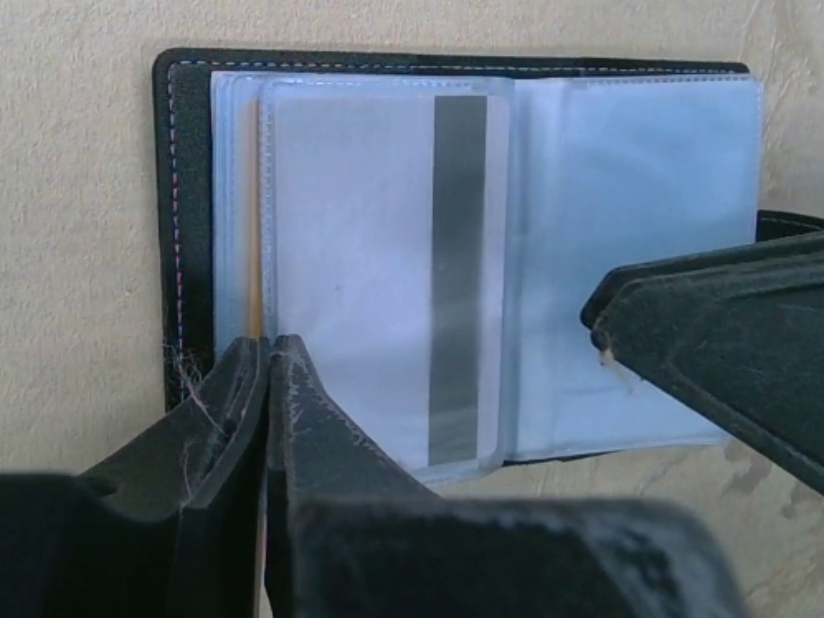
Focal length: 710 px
the grey strip at (x=459, y=111) L-R distance from jaws: 4.1 centimetres to the right.
remaining gripper advance to the grey strip at (x=459, y=111): 4.2 centimetres.
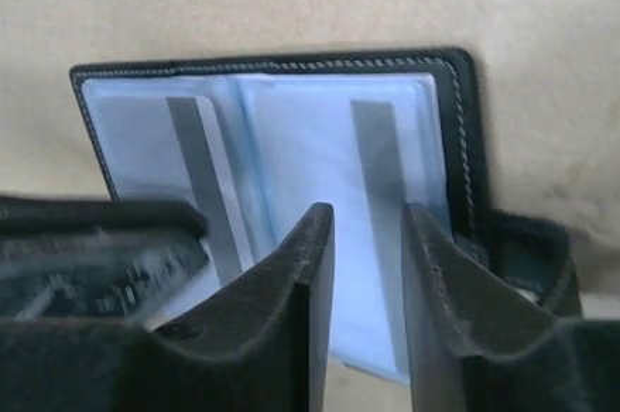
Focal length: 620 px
the grey strip at (x=184, y=106) L-R distance from jaws: 5.7 centimetres to the left.
remaining gripper advance to the grey strip at (x=184, y=106): 4.8 centimetres.
